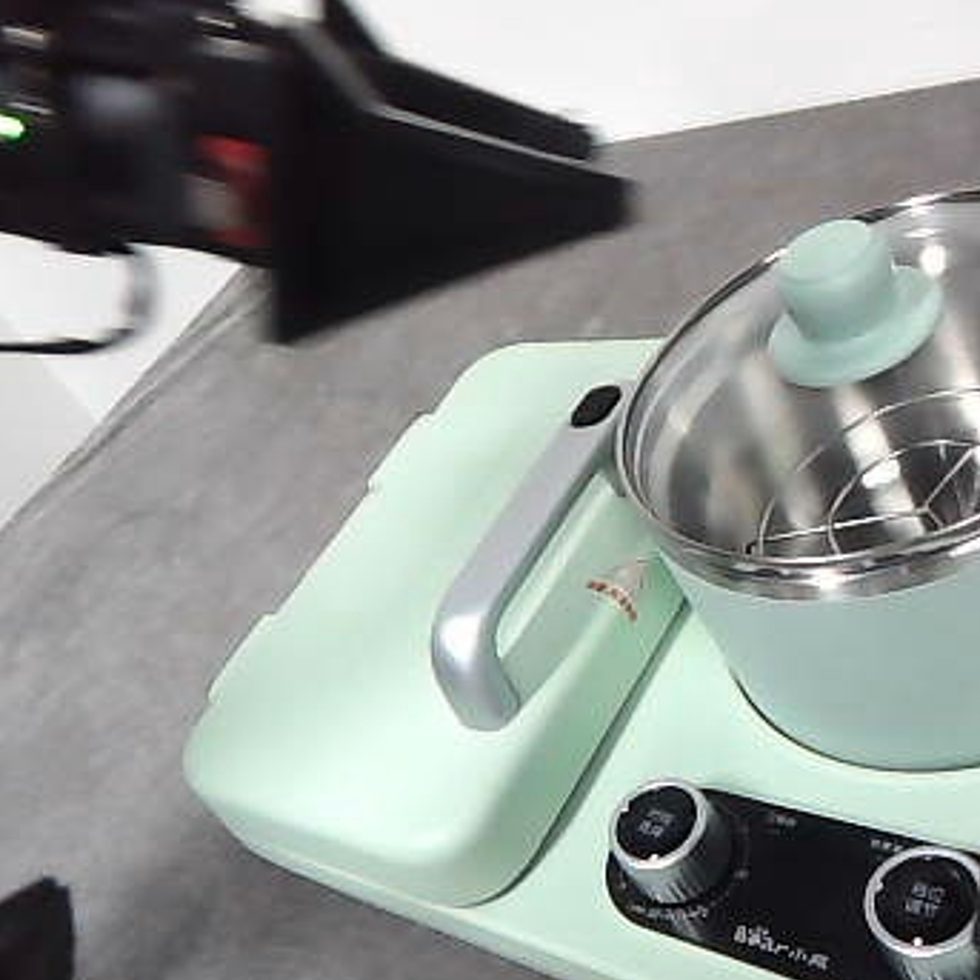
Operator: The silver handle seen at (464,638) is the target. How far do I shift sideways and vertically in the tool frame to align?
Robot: left: 2.0 cm / down: 9.1 cm
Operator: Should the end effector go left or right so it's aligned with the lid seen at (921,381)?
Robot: right
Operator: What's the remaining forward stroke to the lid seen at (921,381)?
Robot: 27.5 cm
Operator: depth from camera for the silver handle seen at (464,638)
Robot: 42.3 cm
